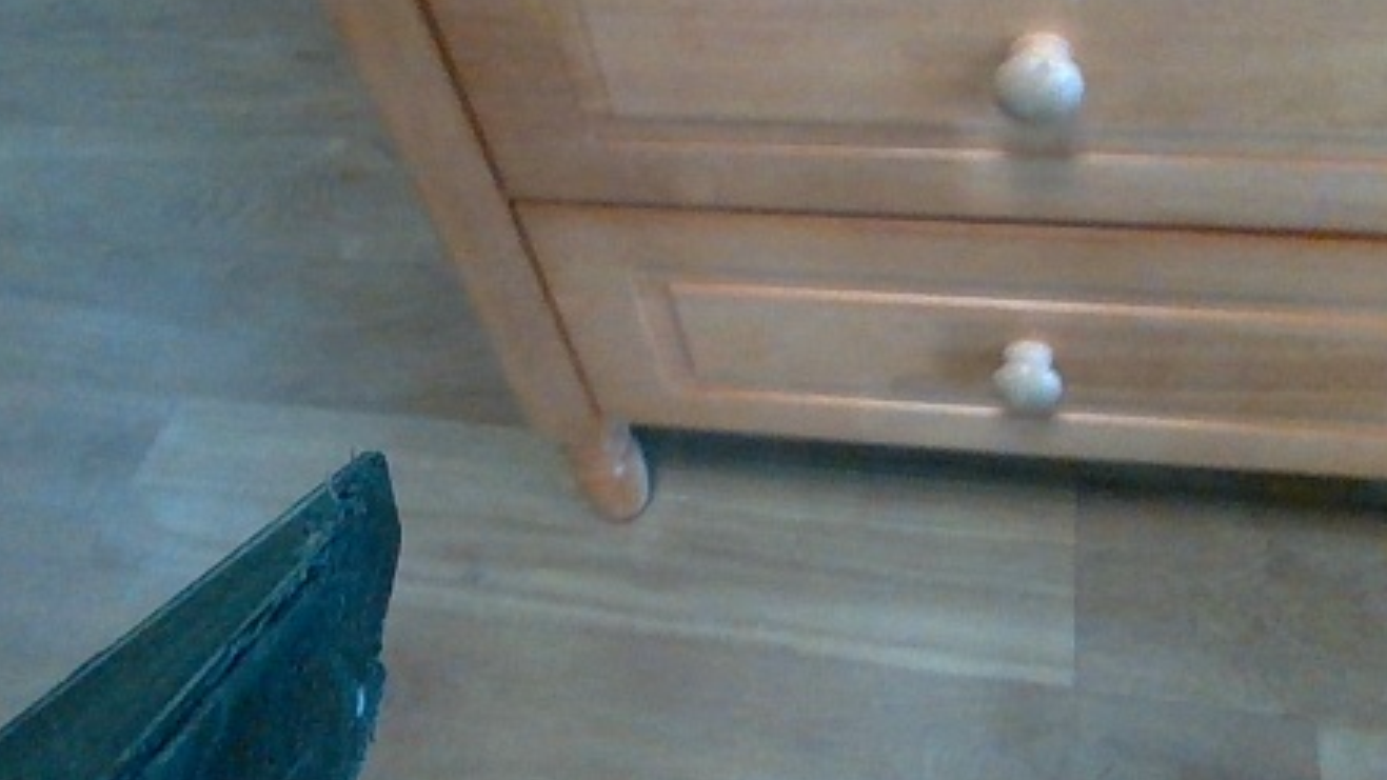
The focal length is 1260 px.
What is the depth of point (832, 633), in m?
0.61
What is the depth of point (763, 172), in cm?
42.2
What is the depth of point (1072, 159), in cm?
39.6
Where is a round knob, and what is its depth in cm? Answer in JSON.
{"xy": [1041, 86], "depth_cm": 35.8}
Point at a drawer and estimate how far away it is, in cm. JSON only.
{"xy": [1306, 355], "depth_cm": 45.9}
